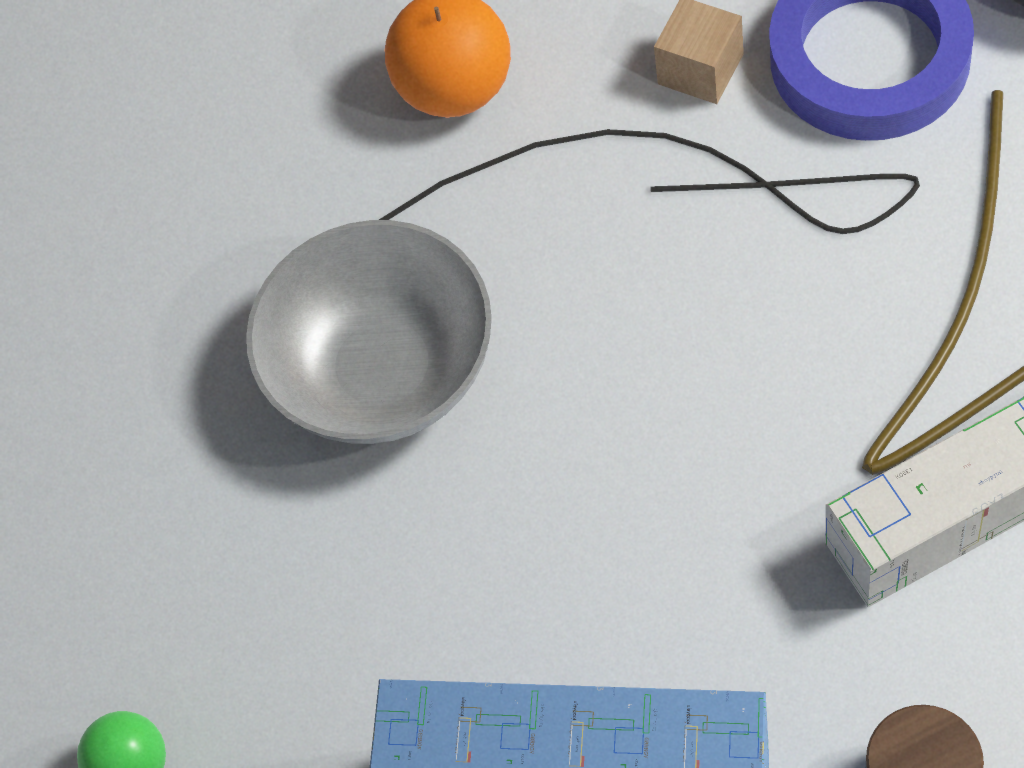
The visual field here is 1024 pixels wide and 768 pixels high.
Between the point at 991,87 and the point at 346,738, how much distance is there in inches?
19.69

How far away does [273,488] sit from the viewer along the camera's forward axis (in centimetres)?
115.8

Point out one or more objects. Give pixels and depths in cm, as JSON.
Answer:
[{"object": "bowl", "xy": [369, 331], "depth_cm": 118.9}]

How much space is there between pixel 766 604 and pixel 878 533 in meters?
0.07

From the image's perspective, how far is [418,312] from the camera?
1.19m

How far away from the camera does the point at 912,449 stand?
1.12 meters

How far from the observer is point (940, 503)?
3.464 ft

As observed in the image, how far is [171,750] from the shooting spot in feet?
3.61

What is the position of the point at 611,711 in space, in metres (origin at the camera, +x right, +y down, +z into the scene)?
(0.044, 0.145, 0.979)

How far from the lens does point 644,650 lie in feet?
3.59

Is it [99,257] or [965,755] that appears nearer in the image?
[965,755]

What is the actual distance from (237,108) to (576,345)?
0.838 ft

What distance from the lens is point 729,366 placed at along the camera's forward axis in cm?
115.8

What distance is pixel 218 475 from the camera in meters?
1.17

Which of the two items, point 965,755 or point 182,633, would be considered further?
point 182,633

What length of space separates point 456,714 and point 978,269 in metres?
0.38

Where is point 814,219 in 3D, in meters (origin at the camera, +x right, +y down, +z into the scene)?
(0.163, -0.089, 1.188)
